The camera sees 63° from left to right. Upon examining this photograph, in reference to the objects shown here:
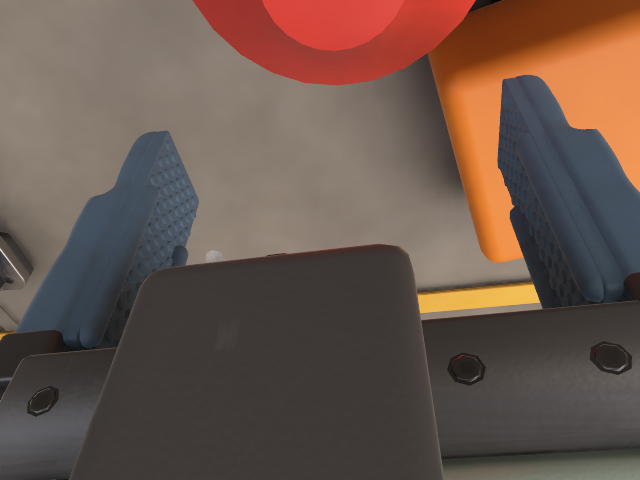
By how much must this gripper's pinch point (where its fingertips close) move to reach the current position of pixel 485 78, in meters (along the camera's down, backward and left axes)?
(-0.053, -0.105, -0.079)

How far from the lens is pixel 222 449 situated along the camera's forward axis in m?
0.042

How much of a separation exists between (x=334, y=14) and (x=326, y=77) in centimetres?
4.5

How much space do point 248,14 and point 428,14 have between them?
0.046 m

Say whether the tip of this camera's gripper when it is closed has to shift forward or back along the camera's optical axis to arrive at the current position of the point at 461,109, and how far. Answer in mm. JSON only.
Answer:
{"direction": "forward", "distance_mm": 117}

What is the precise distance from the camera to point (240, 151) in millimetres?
389

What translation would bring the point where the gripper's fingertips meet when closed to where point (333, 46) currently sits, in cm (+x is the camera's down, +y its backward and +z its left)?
(-1.6, 3.8, 0.2)

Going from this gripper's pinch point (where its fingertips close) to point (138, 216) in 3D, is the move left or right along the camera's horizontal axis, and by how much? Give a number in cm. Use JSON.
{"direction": "left", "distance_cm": 4.8}

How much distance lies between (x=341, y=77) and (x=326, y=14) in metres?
0.045

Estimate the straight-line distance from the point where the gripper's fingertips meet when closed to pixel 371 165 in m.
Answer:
0.243

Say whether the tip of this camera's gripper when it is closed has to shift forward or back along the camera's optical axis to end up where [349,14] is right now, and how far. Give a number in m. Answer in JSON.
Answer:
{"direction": "back", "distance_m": 0.043}

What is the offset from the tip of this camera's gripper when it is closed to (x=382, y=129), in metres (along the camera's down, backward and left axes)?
(-0.051, -0.217, -0.040)

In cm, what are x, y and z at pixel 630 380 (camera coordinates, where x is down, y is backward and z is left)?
(1.7, -6.3, -3.8)

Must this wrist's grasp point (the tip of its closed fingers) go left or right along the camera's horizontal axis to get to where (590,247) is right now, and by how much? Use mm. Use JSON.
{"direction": "right", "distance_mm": 43}

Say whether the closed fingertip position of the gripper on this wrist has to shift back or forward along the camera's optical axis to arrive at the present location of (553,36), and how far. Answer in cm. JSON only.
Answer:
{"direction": "forward", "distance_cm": 9.8}

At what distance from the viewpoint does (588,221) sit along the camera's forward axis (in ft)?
0.316

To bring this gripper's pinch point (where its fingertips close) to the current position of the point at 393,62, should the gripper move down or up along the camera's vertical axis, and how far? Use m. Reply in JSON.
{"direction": "up", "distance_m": 0.024}

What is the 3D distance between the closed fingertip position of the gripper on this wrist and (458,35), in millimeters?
176

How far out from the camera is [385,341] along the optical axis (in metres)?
0.047

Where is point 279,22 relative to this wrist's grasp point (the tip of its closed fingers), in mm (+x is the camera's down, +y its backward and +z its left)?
(-20, 42, 14)
